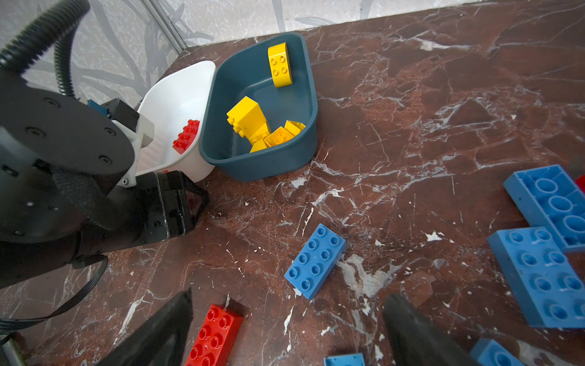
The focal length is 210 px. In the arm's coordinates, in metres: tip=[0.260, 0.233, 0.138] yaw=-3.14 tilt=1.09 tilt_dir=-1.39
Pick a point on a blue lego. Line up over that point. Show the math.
Blue lego: at (314, 261)
Where the gripper would land: (327, 317)
Offset right in the picture ≈ -0.004 m
Offset up in the picture ≈ 0.043 m
Picture right, in the arm's axes = (cos(yaw), sin(yaw)) = (cos(-3.14), sin(-3.14)) = (-1.000, -0.002)
Picture up, in the arm's axes = (-sin(yaw), cos(yaw)) = (0.002, -1.000)
Move = offset right × picture right + offset up × picture up = -0.004 × (-1.000, -0.002) + 0.043 × (0.002, -1.000) = (0.004, -0.043) m
Target = tip + move = (0.260, 0.233) + (0.004, -0.043) = (0.264, 0.190) m
Distance to move = √(0.004² + (-0.043)²) = 0.043 m
Lined up before moving (within 0.02 m)? 0.043 ≥ 0.02, so no
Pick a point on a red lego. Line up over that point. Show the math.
Red lego: at (215, 335)
Where the gripper would land: (327, 317)
Offset right in the picture ≈ -0.106 m
Offset up in the picture ≈ -0.013 m
Picture right, in the arm's axes = (cos(yaw), sin(yaw)) = (cos(-3.14), sin(-3.14)) = (-1.000, -0.002)
Picture up, in the arm's axes = (-sin(yaw), cos(yaw)) = (0.002, -1.000)
Move = offset right × picture right + offset up × picture up = -0.106 × (-1.000, -0.002) + (-0.013) × (0.002, -1.000) = (0.106, 0.013) m
Target = tip + move = (0.260, 0.233) + (0.106, 0.013) = (0.366, 0.246) m
Distance to move = √(0.106² + 0.013²) = 0.107 m
Lined up before moving (within 0.02 m)? 0.107 ≥ 0.02, so no
